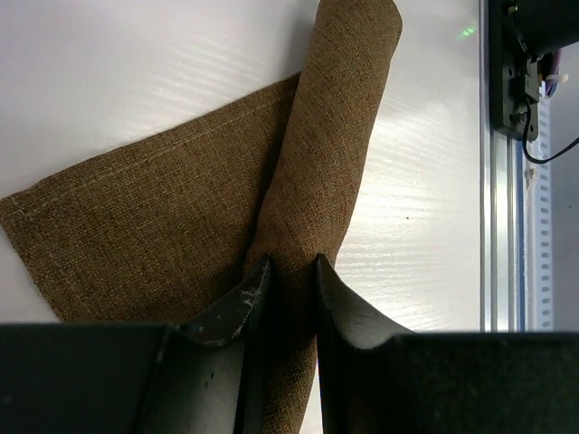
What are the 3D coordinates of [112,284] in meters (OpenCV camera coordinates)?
(-0.068, 0.024, 0.132)

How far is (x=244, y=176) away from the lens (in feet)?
0.54

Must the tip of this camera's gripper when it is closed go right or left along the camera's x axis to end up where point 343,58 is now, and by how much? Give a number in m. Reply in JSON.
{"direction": "right", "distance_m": 0.024}

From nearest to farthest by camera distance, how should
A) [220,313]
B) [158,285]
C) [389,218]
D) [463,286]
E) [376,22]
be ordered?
[220,313] → [158,285] → [376,22] → [389,218] → [463,286]

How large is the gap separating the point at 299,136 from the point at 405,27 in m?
0.15

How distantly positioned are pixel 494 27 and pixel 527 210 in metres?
0.16

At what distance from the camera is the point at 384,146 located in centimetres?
22.2

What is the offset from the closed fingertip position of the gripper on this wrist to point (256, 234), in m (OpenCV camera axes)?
(-0.015, -0.012, 0.011)

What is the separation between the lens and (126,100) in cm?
13.9

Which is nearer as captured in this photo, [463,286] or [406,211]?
[406,211]

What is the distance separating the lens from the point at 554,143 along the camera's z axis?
1.236ft

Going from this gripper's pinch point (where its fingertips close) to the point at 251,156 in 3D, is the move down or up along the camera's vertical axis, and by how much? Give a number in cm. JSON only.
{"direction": "up", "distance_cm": 4.8}

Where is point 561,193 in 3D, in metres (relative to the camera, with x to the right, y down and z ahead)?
(0.277, -0.029, 0.367)

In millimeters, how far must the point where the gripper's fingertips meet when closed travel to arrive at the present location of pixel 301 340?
30

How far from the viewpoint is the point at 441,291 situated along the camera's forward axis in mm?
248

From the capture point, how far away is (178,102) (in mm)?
152

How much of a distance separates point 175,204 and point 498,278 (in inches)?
10.47

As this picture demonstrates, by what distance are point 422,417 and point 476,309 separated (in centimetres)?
27.8

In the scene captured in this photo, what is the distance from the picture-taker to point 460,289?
0.858ft

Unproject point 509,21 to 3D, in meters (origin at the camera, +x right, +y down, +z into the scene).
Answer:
(0.179, -0.166, 0.294)

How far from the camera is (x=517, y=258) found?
1.020 feet

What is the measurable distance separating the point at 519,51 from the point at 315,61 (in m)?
0.24

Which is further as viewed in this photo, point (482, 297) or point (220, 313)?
point (482, 297)

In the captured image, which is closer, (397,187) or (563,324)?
(397,187)

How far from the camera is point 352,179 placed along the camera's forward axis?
15.8 cm

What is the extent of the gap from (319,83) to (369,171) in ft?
0.23

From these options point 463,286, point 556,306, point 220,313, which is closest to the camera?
point 220,313
